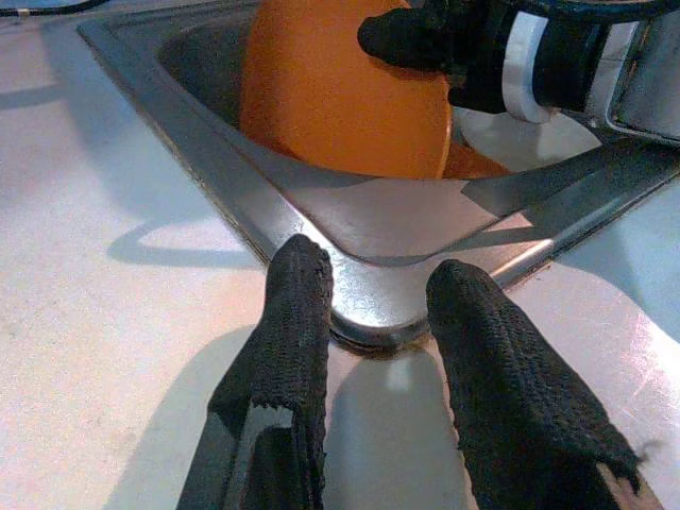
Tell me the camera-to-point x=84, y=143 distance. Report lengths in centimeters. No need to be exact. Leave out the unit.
21
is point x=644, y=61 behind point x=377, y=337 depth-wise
yes
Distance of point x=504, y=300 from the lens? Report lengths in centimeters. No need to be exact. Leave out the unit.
8
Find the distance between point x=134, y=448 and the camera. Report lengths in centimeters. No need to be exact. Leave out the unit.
10
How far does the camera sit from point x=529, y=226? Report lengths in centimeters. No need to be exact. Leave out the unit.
15
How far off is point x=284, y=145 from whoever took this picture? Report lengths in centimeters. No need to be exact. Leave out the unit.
34
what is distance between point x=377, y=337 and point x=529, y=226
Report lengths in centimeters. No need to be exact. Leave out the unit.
8
